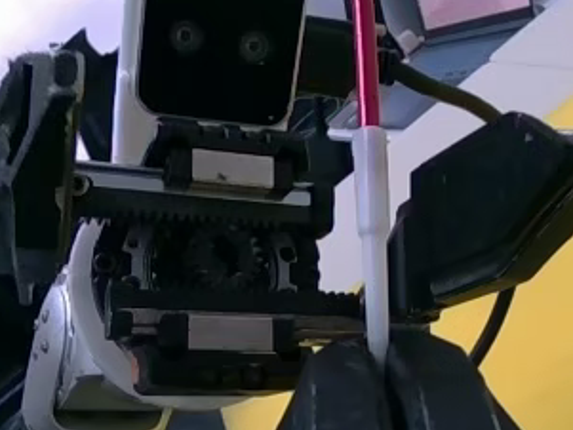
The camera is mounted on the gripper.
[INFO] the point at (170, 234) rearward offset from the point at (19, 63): 1.2 inches.
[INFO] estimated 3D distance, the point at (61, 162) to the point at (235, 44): 3.0 inches.
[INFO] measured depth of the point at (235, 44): 7.8 inches.
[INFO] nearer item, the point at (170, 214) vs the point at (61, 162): The point at (61, 162).
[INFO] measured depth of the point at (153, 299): 6.2 inches.
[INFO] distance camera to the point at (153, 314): 6.2 inches.
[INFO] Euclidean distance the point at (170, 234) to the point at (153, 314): 0.8 inches.
